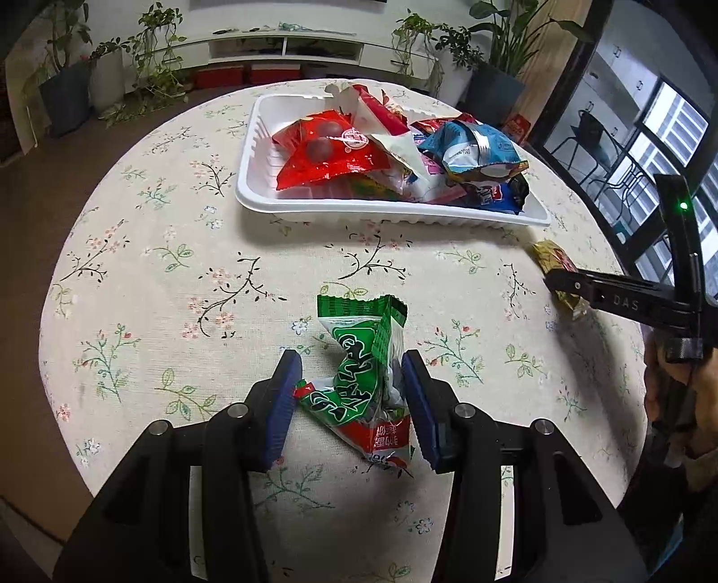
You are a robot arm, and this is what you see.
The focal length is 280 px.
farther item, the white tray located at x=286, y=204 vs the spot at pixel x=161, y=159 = spot at pixel x=161, y=159
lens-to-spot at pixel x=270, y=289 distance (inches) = 5.8
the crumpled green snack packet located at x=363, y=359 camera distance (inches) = 4.5
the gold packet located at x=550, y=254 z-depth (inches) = 8.2
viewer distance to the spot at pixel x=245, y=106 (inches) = 10.9
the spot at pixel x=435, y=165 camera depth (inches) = 7.7
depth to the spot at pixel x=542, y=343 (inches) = 6.6
